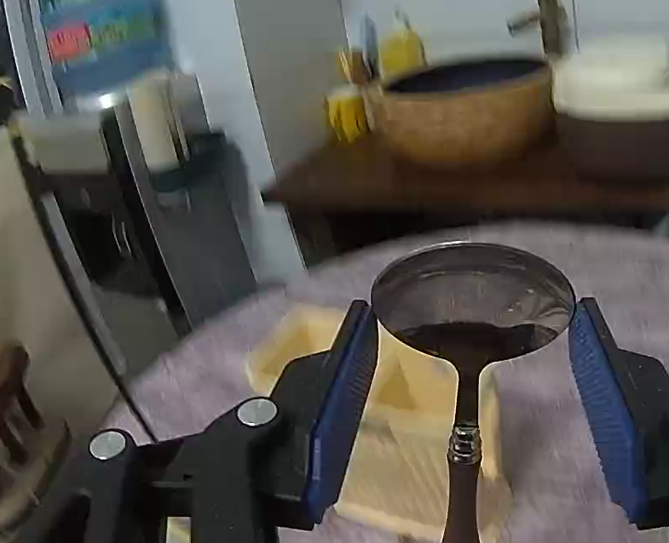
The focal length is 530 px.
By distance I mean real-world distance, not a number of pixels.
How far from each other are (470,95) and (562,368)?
19.85 inches

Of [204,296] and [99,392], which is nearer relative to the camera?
[204,296]

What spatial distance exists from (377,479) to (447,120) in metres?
0.647

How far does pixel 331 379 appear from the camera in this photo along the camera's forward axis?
94 millimetres

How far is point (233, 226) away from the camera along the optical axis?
1256 mm

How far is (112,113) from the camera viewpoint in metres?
0.905

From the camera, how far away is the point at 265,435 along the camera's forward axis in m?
0.079

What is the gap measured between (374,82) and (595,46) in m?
0.589

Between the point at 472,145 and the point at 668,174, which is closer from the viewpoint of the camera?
the point at 668,174

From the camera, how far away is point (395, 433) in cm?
27.3

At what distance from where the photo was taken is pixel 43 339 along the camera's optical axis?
113.7 centimetres

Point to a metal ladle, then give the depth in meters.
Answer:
(473, 299), 0.122 meters

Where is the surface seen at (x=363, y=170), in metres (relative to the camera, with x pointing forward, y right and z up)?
(1.020, 0.056, 0.198)

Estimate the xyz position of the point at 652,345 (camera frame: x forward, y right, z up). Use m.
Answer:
(0.425, 0.290, -0.080)

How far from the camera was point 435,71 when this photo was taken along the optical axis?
107.8 centimetres

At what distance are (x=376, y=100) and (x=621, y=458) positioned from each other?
91.3 cm

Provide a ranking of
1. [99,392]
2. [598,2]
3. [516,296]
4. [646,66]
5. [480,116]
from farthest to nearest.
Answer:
[99,392], [598,2], [480,116], [646,66], [516,296]

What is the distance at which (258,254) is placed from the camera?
128.7 cm
